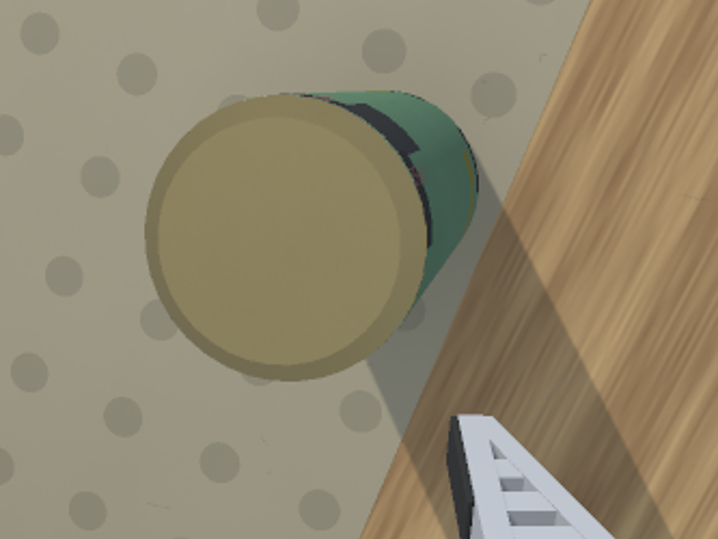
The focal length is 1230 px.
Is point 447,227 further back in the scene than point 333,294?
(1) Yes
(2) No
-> 1
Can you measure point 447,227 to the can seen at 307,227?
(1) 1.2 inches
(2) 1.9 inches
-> 2
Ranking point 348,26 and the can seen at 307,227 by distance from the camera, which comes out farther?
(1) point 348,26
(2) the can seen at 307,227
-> 1
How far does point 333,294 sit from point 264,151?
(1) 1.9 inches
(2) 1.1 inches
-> 2
